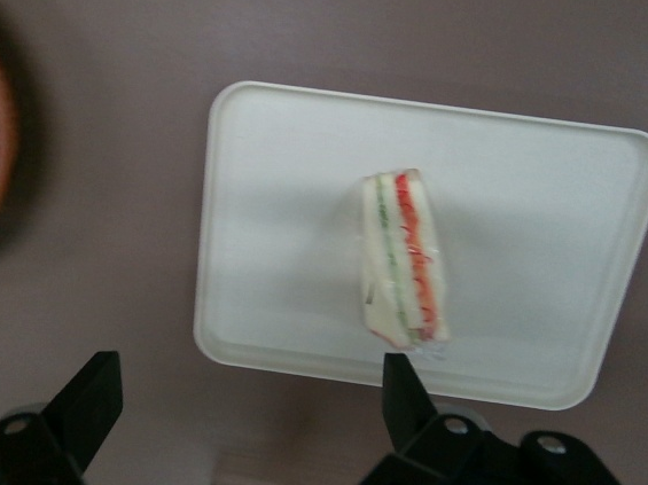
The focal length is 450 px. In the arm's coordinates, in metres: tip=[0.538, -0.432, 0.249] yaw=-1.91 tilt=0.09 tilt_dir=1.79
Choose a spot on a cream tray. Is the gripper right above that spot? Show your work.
Cream tray: pixel (286, 223)
Spot straight below the gripper: (293, 216)
Gap right in the picture ≈ -0.007 m
Gap up in the picture ≈ -0.006 m
Picture right, in the arm's axes = (cos(yaw), sin(yaw)) = (cos(-1.91), sin(-1.91)) = (-0.333, -0.943)
Picture up, in the arm's axes = (-sin(yaw), cos(yaw)) = (0.943, -0.333)
Move = gap right × picture right + gap up × picture up = -0.007 × (-0.333, -0.943) + (-0.006) × (0.943, -0.333) = (-0.003, 0.009) m
Target = tip + move = (0.538, -0.432) + (-0.003, 0.009) = (0.535, -0.423) m
Distance to move = √((-0.003)² + 0.009²) = 0.009 m
Lined up (within 0.02 m)? 0.009 < 0.02, so yes
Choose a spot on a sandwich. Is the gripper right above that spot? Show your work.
Sandwich: pixel (406, 261)
Spot straight below the gripper: (293, 216)
Gap right in the picture ≈ 0.092 m
Gap up in the picture ≈ -0.027 m
Picture right, in the arm's axes = (cos(yaw), sin(yaw)) = (cos(-1.91), sin(-1.91)) = (-0.333, -0.943)
Picture up, in the arm's axes = (-sin(yaw), cos(yaw)) = (0.943, -0.333)
Move = gap right × picture right + gap up × picture up = 0.092 × (-0.333, -0.943) + (-0.027) × (0.943, -0.333) = (-0.056, -0.078) m
Target = tip + move = (0.538, -0.432) + (-0.056, -0.078) = (0.482, -0.510) m
Distance to move = √((-0.056)² + (-0.078)²) = 0.096 m
Lined up (within 0.02 m)? 0.096 ≥ 0.02, so no
